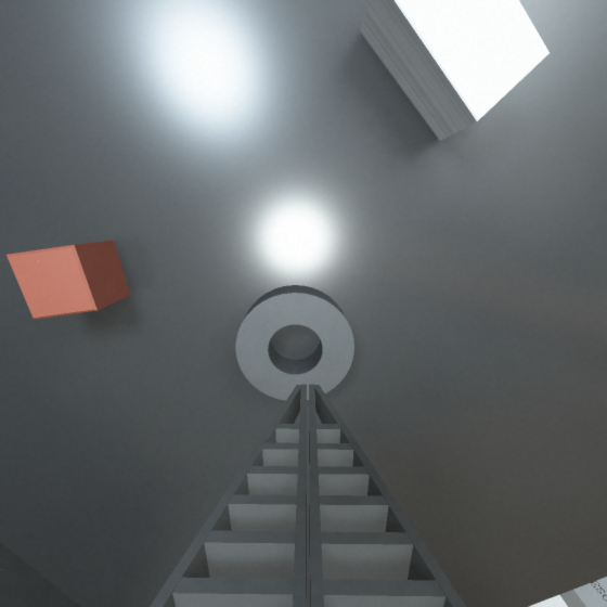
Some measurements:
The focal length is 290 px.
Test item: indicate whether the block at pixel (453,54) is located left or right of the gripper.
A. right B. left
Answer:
A
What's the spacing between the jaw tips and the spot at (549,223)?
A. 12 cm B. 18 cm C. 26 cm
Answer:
B
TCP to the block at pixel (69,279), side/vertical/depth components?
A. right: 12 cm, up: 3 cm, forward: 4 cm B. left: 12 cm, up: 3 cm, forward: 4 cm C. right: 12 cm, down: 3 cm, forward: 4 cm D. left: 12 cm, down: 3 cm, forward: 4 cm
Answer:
B
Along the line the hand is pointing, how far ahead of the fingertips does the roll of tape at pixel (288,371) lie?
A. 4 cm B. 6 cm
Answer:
B
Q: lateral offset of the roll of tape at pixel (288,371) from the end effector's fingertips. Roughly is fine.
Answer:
left: 1 cm
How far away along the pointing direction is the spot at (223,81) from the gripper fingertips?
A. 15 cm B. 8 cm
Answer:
B
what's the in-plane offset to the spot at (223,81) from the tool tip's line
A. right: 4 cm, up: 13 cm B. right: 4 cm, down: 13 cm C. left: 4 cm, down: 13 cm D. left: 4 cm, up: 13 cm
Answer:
D
